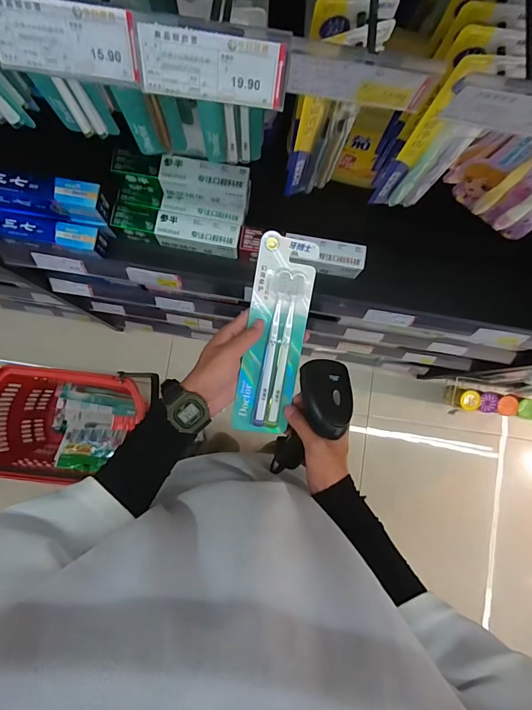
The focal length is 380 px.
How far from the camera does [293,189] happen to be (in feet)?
1.639

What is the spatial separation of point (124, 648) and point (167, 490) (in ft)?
0.925

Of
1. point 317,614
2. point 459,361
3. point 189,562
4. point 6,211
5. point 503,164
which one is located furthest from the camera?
point 459,361

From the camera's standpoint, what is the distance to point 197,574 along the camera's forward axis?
0.275 metres

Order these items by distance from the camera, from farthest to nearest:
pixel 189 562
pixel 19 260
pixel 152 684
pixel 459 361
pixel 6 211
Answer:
pixel 459 361 > pixel 19 260 > pixel 6 211 > pixel 189 562 > pixel 152 684

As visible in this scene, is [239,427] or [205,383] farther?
[239,427]

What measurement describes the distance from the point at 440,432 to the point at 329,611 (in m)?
1.370

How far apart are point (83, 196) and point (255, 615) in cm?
63.8

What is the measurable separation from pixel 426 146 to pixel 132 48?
0.285m

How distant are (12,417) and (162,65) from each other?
1.208 metres

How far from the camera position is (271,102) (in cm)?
27.5

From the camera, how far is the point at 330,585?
0.975 ft

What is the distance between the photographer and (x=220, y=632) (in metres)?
0.215

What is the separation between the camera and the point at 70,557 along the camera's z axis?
12.90 inches

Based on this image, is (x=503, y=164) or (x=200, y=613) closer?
(x=200, y=613)

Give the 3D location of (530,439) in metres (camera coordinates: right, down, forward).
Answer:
(1.116, 0.356, 1.619)

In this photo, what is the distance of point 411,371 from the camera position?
148.6cm

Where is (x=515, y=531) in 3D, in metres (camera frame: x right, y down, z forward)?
(1.055, 0.747, 1.620)

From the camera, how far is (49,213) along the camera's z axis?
64.8 cm

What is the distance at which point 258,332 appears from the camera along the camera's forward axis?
440 mm

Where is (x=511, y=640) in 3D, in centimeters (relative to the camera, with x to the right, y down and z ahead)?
(97.6, 113.4, 152.2)

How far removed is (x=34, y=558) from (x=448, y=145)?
0.541 meters

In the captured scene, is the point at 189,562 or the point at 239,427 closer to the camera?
the point at 189,562
